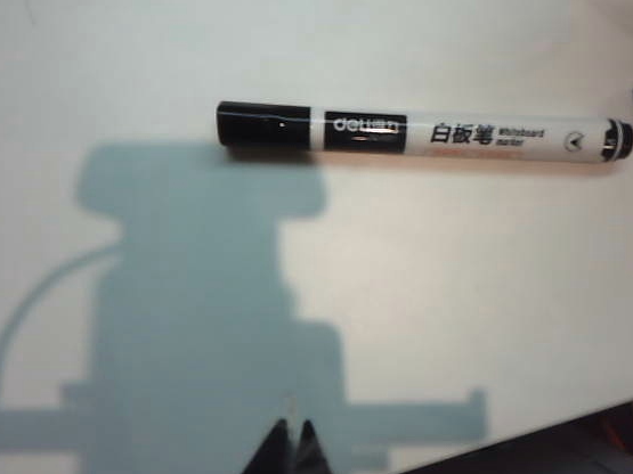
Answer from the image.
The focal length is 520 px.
Is the gripper going to be short of the marker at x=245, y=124 even after moving 20 cm in the direction it points? (Y/N)
N

In this wrist-cam shot, is the marker on the left or the right side of the fingers?
left

